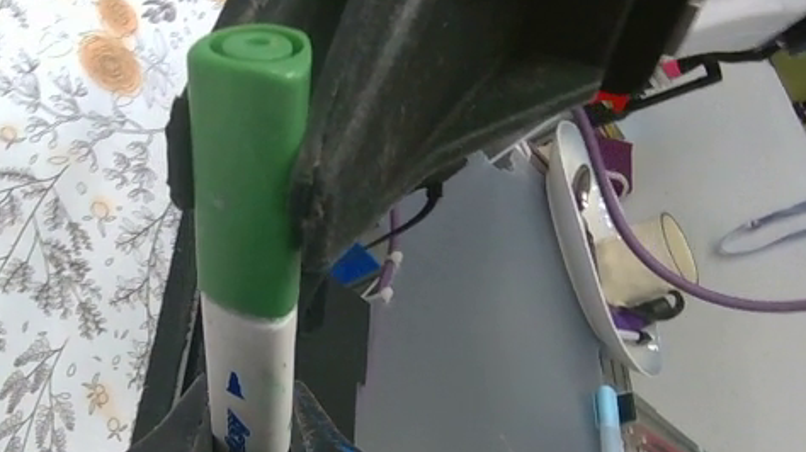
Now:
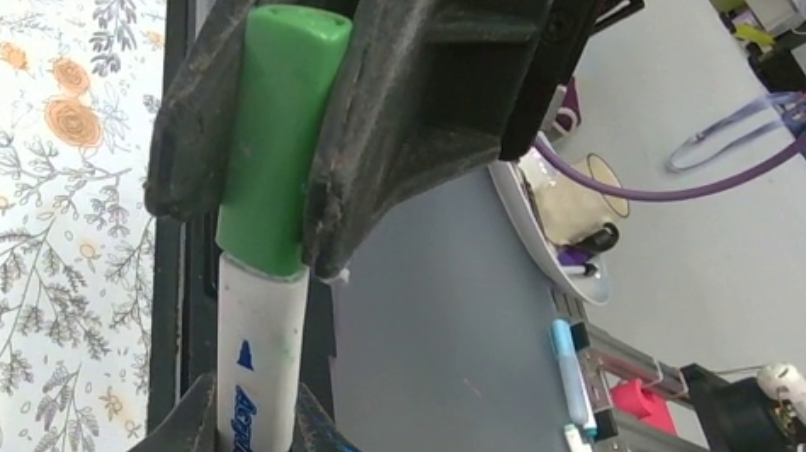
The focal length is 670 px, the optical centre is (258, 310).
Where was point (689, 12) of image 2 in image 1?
[761, 97]
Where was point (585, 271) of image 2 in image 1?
[639, 338]
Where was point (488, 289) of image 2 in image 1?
[536, 340]
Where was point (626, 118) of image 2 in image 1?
[679, 193]
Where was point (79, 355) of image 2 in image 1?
[66, 330]
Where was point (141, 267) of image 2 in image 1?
[160, 241]
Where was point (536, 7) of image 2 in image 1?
moved
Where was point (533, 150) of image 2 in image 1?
[599, 200]
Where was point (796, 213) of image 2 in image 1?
out of view
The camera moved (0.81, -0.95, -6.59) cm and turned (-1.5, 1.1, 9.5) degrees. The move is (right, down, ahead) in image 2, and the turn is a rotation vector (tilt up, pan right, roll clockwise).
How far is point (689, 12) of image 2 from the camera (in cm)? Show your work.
Same point in image 1: (761, 97)
Lens distortion: too large to triangulate
Estimated depth: about 240.3 cm
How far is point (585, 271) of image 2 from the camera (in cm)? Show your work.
Same point in image 1: (639, 338)
Lens distortion: small
With the camera's turn undone = (639, 338) rotated by (1.5, -1.1, -9.5) degrees = (620, 259)
Parallax in x = 620 - 585 = 35 px
Pixels from centre = 620 - 258 = 362 px
Depth = (focal length * move right - pixels from centre * move ahead) / parallax = (670 * 0.81 - 362 * (-6.59)) / 35 = (542.7 - (-2385.58)) / 35 = 2928.28 / 35 = 83.7 cm
